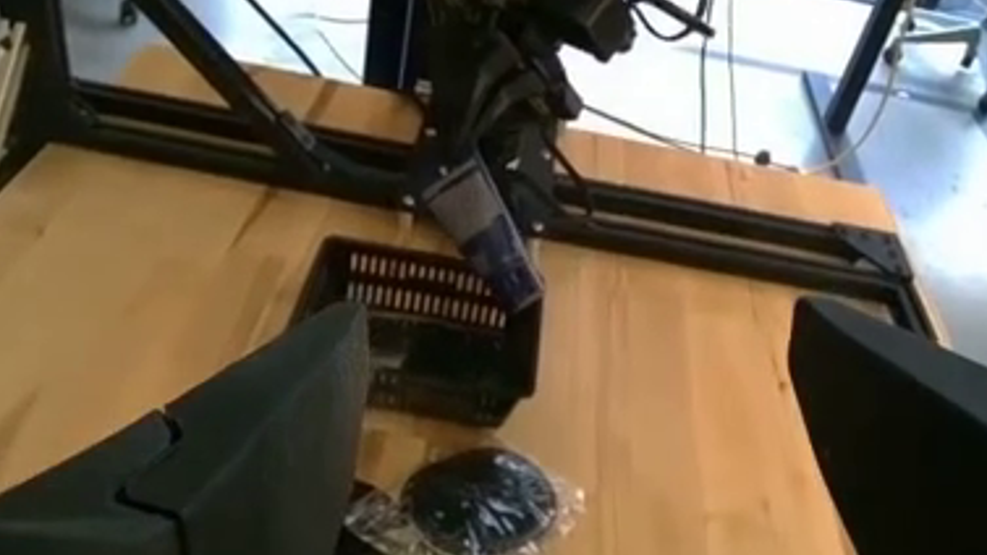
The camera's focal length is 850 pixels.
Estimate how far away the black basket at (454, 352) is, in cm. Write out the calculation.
True size ≈ 11.0 cm
Edges: (403, 409), (433, 255)
Size in pixels = √((433 − 403)² + (409 − 255)²) = 157 px
Distance from the camera = focal length × true size ÷ size in pixels = 850 × 11.0 ÷ 157 = 59.6 cm
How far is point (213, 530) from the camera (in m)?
0.062
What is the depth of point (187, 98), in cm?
76.3
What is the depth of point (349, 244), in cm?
58.9
